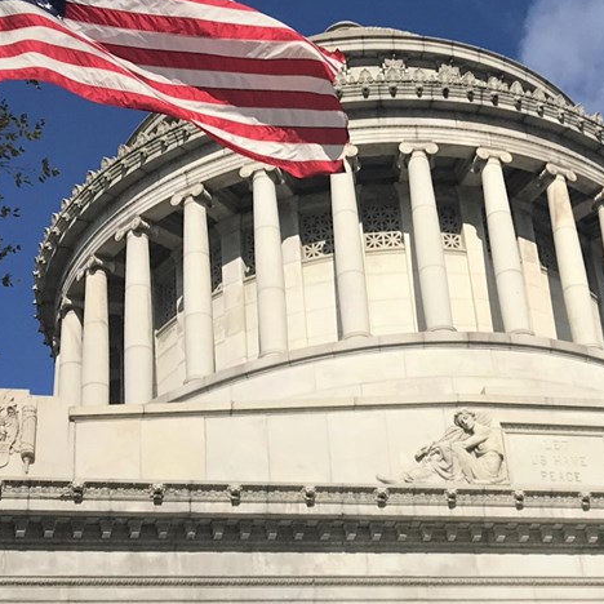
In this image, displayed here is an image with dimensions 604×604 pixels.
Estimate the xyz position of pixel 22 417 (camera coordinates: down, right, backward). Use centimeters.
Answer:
(197, -477, -2516)

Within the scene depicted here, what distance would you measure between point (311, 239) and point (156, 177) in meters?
4.85

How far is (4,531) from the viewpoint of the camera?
23.3 meters

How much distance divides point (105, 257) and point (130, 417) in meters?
17.6

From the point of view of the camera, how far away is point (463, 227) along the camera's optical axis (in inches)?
1616

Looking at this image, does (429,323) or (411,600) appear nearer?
(411,600)

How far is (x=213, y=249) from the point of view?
42.0 metres

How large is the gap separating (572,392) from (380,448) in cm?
959

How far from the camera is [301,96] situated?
23954 mm

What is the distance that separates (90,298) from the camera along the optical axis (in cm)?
4239

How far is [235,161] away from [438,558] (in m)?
18.0

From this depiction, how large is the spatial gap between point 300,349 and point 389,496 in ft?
39.6

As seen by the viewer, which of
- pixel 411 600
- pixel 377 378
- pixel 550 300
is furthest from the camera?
pixel 550 300

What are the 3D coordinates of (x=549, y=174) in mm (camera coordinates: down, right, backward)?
(-3612, 7024, -41287)

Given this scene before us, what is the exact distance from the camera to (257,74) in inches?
933

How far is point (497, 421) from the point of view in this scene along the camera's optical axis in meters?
27.9

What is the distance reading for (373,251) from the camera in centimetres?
4041

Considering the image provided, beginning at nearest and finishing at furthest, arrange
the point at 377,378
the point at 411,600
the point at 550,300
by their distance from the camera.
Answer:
the point at 411,600, the point at 377,378, the point at 550,300

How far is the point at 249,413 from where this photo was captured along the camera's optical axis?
26673mm

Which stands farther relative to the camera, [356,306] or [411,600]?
[356,306]

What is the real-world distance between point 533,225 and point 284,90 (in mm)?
19906

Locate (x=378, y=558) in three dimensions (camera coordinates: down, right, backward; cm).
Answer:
(430, 129, -2460)

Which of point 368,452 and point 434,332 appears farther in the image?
point 434,332
